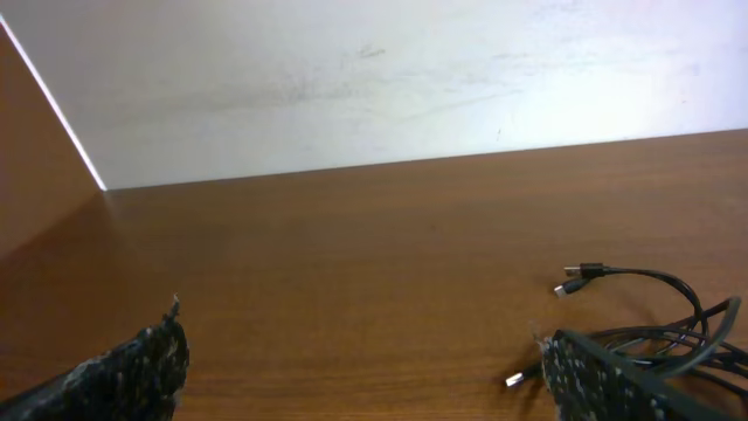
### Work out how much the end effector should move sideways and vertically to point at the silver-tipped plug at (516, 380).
Translate 9.8 centimetres right and 14.7 centimetres down.

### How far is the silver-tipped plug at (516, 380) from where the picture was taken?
Its depth is about 26.0 centimetres.

